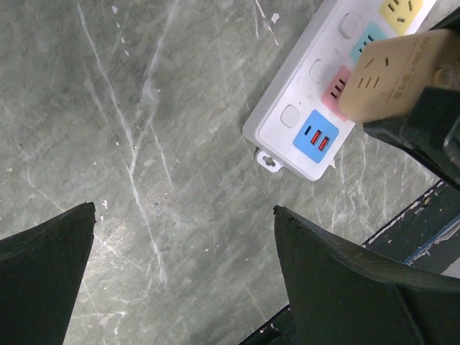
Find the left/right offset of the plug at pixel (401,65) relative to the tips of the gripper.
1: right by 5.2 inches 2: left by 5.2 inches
1
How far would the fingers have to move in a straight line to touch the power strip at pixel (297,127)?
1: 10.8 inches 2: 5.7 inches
2
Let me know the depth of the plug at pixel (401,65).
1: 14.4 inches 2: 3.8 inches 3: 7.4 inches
3
